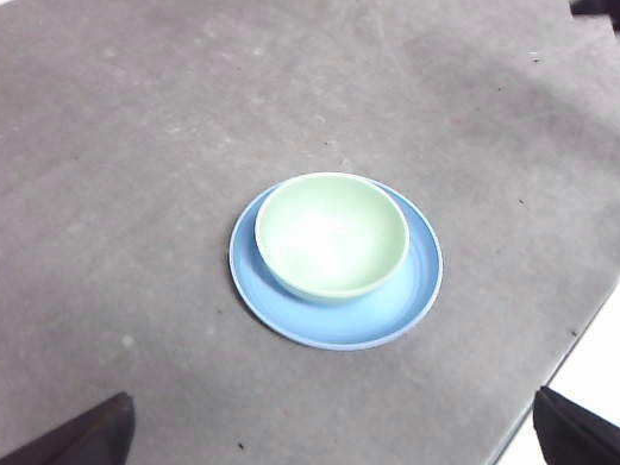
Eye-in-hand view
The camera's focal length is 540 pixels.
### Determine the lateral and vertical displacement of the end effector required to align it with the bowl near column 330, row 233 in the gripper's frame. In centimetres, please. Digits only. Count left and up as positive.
(0.7, -7.8)

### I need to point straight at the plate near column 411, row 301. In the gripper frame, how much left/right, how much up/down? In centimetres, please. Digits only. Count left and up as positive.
(-6.9, -12.7)

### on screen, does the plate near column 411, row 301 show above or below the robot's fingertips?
above

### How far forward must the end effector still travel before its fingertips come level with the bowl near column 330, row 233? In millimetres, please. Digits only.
412

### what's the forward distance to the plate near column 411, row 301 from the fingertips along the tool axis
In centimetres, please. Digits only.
35.6

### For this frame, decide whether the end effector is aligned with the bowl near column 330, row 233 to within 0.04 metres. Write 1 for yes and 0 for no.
0

